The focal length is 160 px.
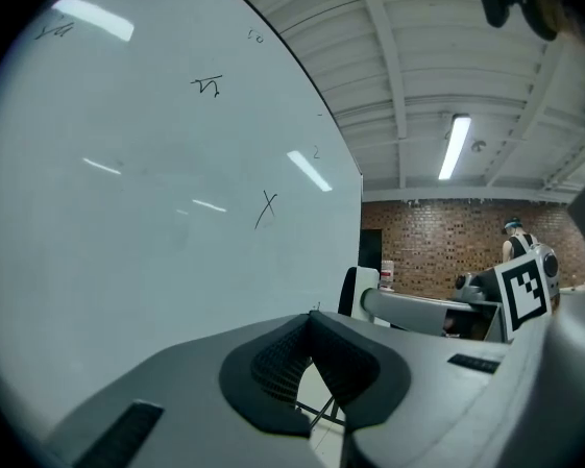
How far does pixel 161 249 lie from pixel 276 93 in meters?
0.364

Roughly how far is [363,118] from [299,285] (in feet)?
6.690

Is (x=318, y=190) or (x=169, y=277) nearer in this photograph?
(x=169, y=277)

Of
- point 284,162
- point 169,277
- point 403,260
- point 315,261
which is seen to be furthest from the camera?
point 403,260

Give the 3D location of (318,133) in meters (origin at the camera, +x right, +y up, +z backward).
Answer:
(0.075, 0.309, -0.434)

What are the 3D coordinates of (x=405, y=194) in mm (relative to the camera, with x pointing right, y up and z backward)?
(1977, 722, -2351)

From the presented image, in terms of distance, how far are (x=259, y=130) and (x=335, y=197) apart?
0.354m

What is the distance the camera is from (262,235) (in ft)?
0.863

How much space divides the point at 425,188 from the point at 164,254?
10.732ft

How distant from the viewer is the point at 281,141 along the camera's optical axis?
298 millimetres

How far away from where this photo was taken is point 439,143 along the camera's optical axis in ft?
4.582

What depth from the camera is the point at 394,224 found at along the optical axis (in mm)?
2384

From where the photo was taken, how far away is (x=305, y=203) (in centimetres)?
37.2

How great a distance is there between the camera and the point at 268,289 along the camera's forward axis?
0.895ft

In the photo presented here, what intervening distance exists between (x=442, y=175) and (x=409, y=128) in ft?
2.594

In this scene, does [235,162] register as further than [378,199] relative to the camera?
No

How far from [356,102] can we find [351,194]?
1.430 meters

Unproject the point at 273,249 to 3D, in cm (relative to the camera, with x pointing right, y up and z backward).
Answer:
(-3.4, -2.8, -28.5)

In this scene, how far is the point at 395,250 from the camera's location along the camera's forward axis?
90.35 inches

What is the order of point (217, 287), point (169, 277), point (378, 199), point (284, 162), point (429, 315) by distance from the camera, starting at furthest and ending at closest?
point (378, 199)
point (284, 162)
point (217, 287)
point (169, 277)
point (429, 315)

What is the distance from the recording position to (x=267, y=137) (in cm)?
26.7

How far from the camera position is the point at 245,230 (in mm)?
236

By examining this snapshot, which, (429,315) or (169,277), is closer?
(429,315)
